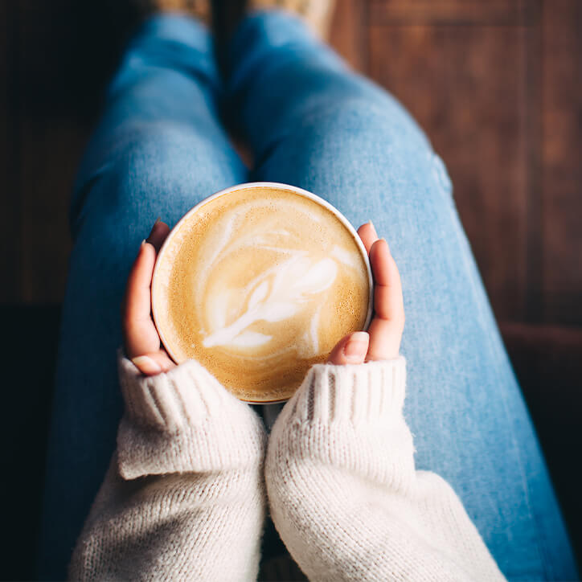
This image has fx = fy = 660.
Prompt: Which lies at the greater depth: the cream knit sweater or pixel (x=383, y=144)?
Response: pixel (x=383, y=144)

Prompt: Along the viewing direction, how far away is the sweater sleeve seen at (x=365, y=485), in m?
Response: about 0.325 m

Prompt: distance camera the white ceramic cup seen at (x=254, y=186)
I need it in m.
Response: about 0.333 m

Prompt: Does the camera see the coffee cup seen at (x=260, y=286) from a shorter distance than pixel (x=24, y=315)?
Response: yes

